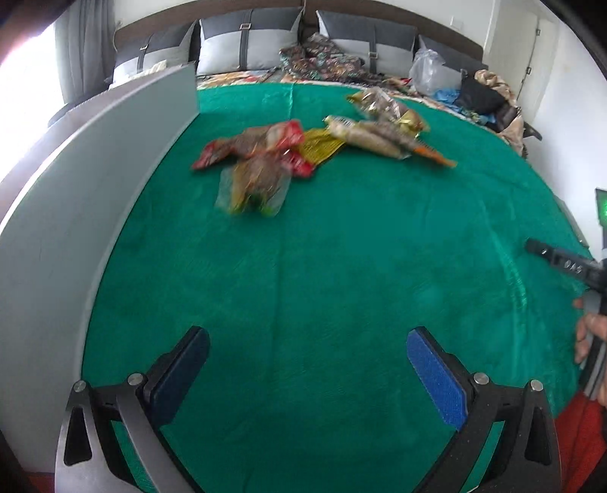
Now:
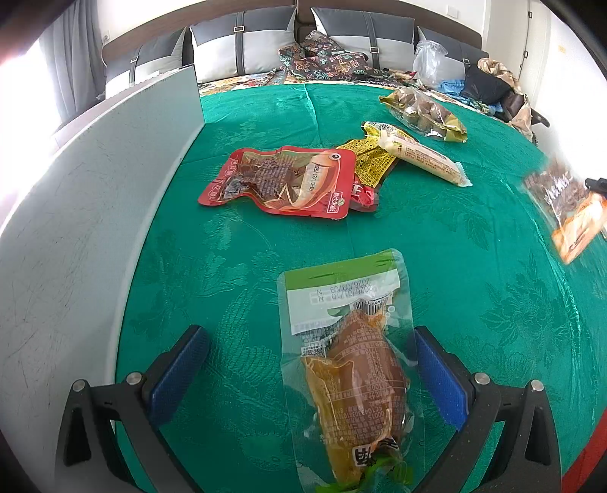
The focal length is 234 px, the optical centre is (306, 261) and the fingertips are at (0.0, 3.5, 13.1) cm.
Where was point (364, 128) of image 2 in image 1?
[324, 120]
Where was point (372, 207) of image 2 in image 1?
[308, 176]
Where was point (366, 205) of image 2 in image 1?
[303, 174]
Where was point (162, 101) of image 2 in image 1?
[163, 95]
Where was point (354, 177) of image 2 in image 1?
[297, 154]
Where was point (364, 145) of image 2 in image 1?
[318, 133]
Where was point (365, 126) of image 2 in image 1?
[326, 119]
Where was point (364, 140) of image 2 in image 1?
[321, 130]
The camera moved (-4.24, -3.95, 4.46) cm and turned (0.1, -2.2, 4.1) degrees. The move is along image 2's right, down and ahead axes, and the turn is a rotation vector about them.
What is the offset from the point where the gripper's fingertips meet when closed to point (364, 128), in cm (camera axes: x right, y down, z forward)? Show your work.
Same point in image 1: (324, 120)
Lens distortion: too large to triangulate
Depth by eye ≈ 22.8 cm
Right of the camera ≈ 6.5 cm
Down from the camera ≈ -15.1 cm
From the fingertips = (right, down, depth) - fingertips = (6.5, -15.1, 22.8) - (0.0, 3.5, 13.1) = (6.5, -18.6, 9.7) cm
Between the fingers? no
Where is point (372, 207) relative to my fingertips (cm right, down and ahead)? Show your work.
Same point in image 1: (308, 176)
Lens distortion: small
With the camera's turn undone = (308, 176) rotated by (-0.1, 2.2, -4.1) degrees = (311, 176)
Parallax in x = 311 - 372 = -61 px
Pixels from centre = 311 - 306 = 5 px
Depth = (focal length * move right - pixels from centre * move ahead) / parallax = (234 * (-4.24) - 5 * 4.46) / (-61) = (-992.16 - 22.3) / (-61) = -1014.46 / (-61) = 16.6 cm
Right of the camera ≈ 4.9 cm
Down from the camera ≈ -4.0 cm
From the fingertips = (right, down, depth) - fingertips = (4.9, -4.0, 16.6) - (0.0, 3.5, 13.1) = (4.9, -7.5, 3.5) cm
Between the fingers? no
